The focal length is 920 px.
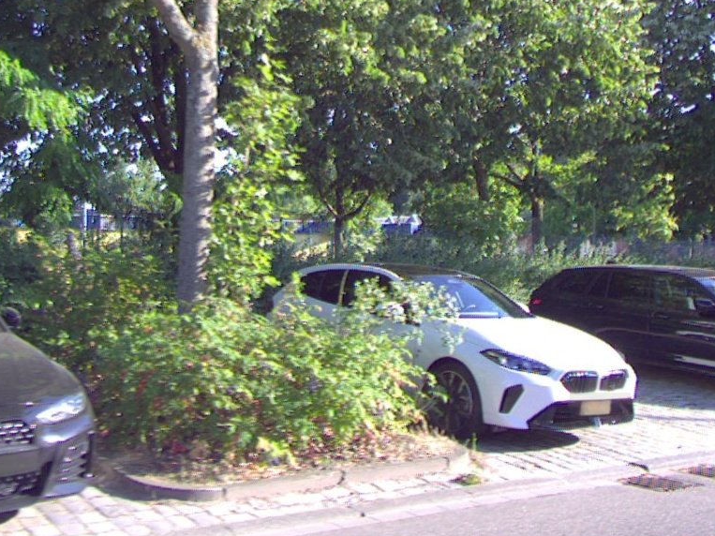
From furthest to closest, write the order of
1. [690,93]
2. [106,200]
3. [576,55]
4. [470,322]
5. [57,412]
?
[690,93] → [576,55] → [106,200] → [470,322] → [57,412]

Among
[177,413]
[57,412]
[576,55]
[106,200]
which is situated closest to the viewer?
[57,412]

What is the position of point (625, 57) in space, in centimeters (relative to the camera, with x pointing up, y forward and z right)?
(423, 2044, 547)

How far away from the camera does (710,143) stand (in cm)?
2685

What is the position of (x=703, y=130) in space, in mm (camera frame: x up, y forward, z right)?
(3521, 26370, 9006)

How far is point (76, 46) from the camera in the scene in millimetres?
14156

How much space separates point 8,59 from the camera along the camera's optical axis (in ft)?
36.3

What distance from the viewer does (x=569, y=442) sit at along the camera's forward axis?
27.9ft

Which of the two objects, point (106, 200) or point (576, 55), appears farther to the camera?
point (576, 55)

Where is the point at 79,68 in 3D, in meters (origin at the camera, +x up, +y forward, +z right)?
(2.77, 12.85, -4.02)

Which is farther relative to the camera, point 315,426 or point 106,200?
point 106,200

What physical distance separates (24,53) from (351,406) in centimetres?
858

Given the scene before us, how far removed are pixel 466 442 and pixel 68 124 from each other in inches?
338

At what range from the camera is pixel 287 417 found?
22.3 feet

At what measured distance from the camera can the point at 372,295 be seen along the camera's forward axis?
7.70 meters

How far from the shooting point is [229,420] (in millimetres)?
7316

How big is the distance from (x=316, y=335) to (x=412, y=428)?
1.19 m

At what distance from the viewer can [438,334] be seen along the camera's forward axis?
8775mm

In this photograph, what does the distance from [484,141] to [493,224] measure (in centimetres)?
260

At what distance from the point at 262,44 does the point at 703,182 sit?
21.4 metres

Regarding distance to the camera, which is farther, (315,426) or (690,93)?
(690,93)

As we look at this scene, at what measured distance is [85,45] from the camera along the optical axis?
13.2 meters

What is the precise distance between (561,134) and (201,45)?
1498 cm
